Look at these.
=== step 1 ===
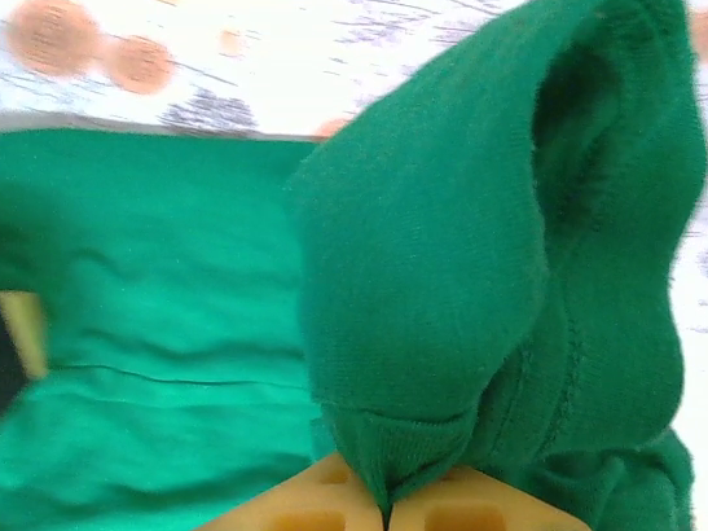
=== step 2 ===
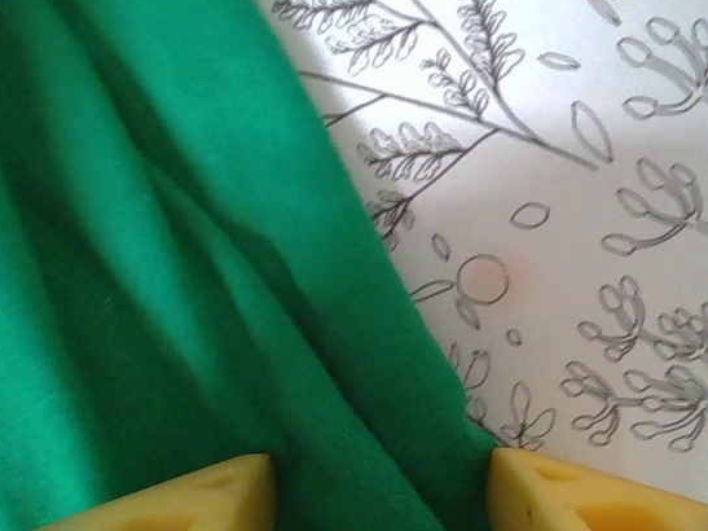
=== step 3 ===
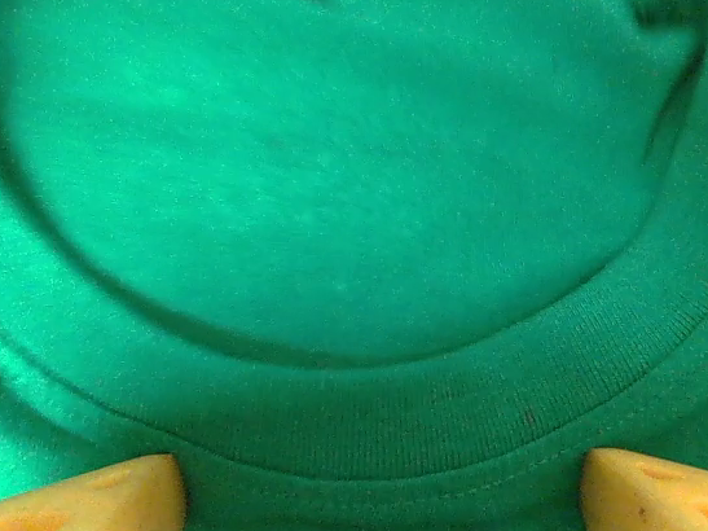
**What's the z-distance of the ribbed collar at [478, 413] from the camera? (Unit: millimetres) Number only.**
95

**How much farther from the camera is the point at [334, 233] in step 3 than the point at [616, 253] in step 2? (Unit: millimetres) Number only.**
22

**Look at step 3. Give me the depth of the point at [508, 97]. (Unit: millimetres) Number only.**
114

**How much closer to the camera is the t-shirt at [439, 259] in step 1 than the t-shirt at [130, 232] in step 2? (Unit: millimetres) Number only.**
24

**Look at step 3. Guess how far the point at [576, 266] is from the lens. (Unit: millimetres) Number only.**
104

